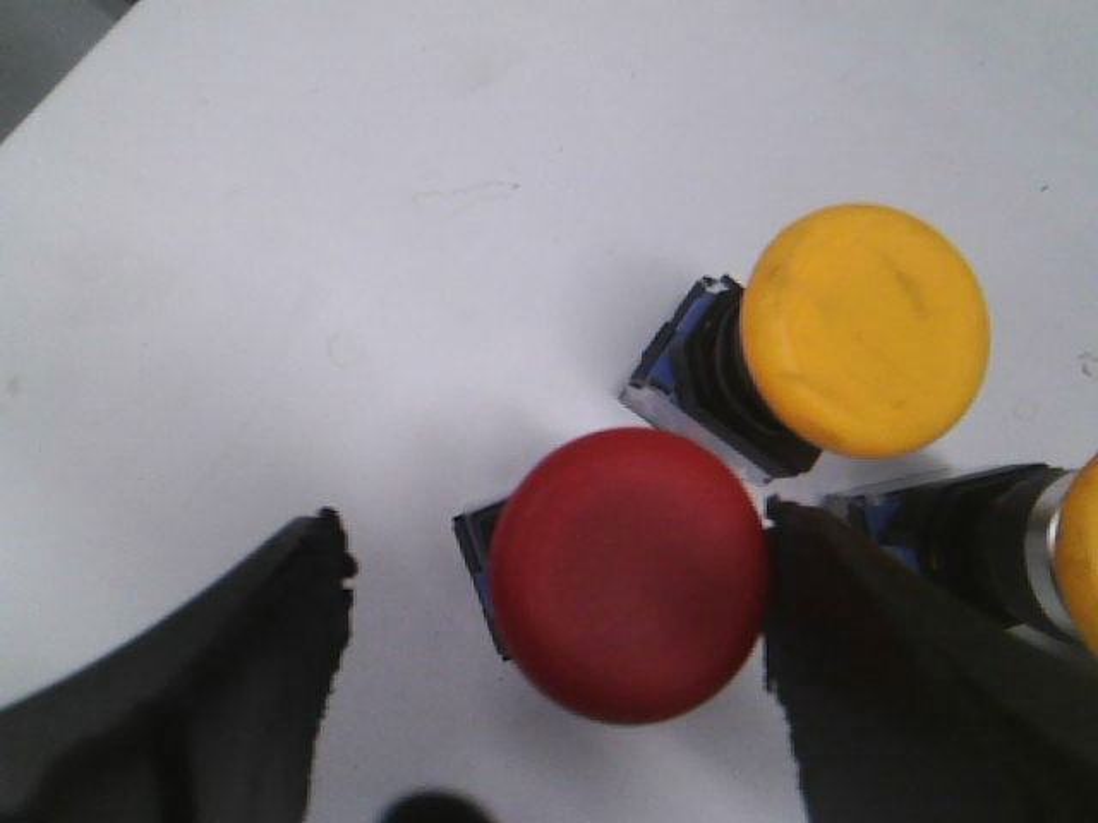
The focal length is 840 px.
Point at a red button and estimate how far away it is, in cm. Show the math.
Location: (630, 575)
Opposite edges: (576, 438), (675, 716)
Apparent span = sqrt((675 - 576)^2 + (716 - 438)^2) = 295 px
True span: about 3.8 cm
Distance = focal length * true span / apparent span = 840 * 3.8 / 295 = 10.8 cm
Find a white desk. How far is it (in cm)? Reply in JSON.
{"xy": [345, 208], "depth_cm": 18.8}
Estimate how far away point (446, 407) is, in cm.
18.5
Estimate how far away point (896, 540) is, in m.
0.17
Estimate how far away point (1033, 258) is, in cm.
21.7
